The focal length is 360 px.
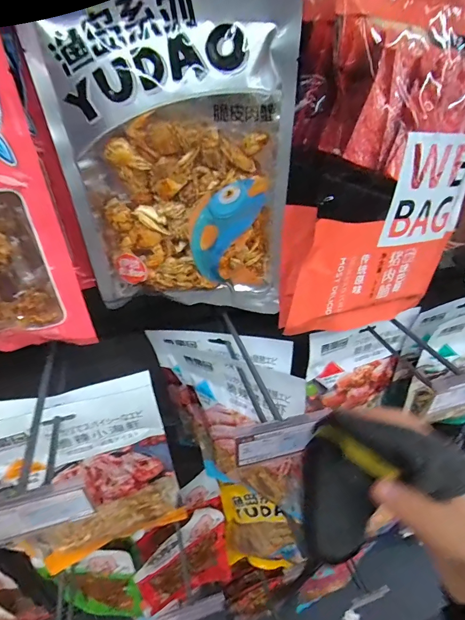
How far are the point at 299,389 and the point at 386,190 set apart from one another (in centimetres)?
20.1

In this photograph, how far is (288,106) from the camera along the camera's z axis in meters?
0.299

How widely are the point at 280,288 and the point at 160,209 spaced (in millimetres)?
134

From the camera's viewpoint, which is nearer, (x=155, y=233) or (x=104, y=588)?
(x=155, y=233)

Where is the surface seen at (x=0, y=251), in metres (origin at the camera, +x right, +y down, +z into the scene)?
(-0.146, -0.035, 0.252)

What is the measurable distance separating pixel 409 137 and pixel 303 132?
0.083 m

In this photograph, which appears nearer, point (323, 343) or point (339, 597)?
point (323, 343)

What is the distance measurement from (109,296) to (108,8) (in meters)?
0.228

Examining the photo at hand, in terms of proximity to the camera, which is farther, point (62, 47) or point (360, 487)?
point (62, 47)

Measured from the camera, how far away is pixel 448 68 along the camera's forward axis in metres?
0.273

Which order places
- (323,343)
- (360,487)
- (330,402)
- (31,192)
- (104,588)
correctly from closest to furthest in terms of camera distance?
1. (360,487)
2. (31,192)
3. (323,343)
4. (330,402)
5. (104,588)

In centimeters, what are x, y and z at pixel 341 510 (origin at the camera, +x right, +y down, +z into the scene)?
(6.5, 12.0, 20.1)

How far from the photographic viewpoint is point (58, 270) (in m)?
0.272

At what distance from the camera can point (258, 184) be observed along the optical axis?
325mm

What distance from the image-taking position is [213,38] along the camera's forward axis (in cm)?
27.8

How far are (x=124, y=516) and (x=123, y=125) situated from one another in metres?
0.432

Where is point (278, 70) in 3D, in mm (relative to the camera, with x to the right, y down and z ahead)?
(37, -177, 288)

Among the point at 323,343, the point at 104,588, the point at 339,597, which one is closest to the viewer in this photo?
the point at 323,343

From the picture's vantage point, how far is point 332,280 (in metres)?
0.328

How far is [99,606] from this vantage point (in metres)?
0.610

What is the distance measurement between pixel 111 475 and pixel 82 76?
1.215ft

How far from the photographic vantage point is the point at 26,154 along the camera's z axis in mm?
231

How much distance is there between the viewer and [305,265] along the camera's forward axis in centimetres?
32.4
